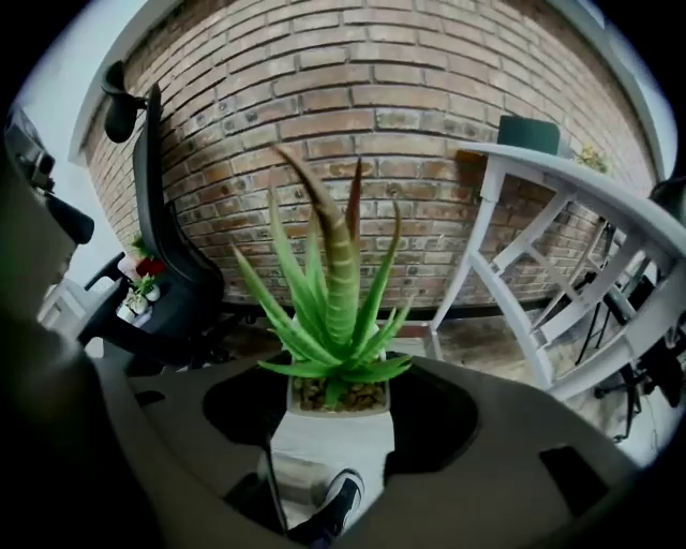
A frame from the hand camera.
What's the z-distance of the surface at (444,149) from the camera?
1) 18.7 centimeters
2) 31.9 centimeters
Answer:
2
What's the difference between how far the surface at (453,337) is and how far the surface at (299,213) is from the camera?
1) 75.7 centimeters
2) 38.7 centimeters
3) 19.8 centimeters
Answer:
3
what depth is the surface at (445,173) at
1) 61.2 centimeters
2) 35.7 centimeters
3) 20.9 centimeters
Answer:
2
